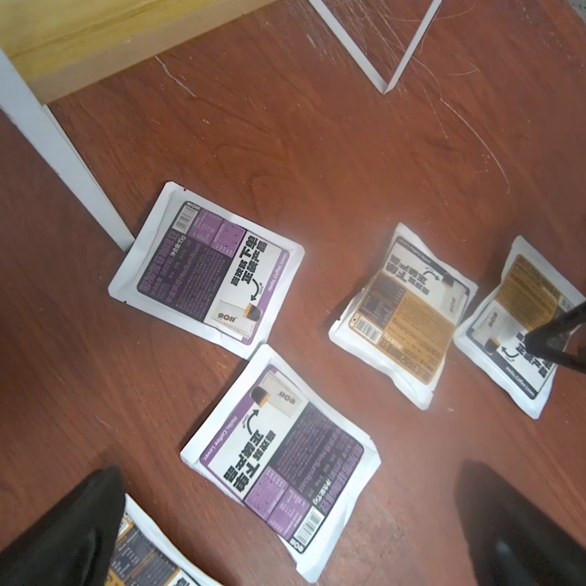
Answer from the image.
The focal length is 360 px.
- the bag near 274,446 length estimate: 12 centimetres
- depth reading for the bag near 274,446: 26 centimetres
